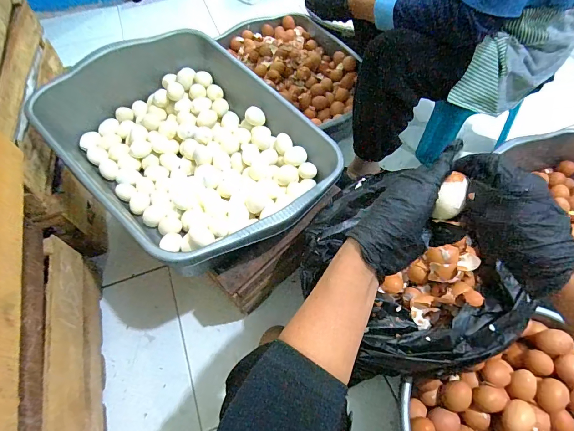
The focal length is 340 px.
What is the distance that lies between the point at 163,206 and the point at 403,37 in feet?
1.941

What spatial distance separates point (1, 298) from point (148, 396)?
42.8 cm

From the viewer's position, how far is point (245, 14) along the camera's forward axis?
5.045 ft

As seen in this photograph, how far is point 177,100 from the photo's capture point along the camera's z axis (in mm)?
841

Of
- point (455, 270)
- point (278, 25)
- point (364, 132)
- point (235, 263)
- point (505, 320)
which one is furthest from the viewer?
point (278, 25)

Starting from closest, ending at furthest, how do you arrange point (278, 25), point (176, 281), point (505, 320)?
point (505, 320)
point (176, 281)
point (278, 25)

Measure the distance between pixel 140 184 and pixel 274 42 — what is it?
69.8cm

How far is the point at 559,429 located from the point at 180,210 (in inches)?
30.52

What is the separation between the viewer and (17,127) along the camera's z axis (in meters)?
0.682

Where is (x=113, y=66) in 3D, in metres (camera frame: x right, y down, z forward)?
(-0.413, -0.353, 0.797)

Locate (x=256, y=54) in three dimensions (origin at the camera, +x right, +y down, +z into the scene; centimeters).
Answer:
(-10.0, -53.3, 111.5)

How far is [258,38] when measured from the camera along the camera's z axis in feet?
3.808

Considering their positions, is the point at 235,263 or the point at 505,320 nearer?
the point at 505,320

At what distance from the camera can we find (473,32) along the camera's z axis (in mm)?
619

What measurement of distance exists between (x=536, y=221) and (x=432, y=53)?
49.9 cm

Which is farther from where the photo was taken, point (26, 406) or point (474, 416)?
point (474, 416)

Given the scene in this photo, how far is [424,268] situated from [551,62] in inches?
20.31

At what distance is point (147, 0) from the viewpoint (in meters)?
1.638

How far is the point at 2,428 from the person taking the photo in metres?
0.347

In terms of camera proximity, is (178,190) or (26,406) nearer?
(26,406)

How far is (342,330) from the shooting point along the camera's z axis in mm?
273

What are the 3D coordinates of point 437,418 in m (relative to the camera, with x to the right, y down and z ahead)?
(0.258, 0.348, 0.577)

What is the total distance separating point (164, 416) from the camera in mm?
706
